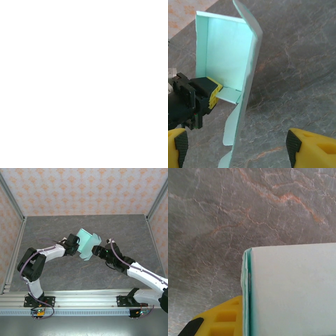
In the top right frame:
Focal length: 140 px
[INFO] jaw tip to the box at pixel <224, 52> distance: 8.2 in.
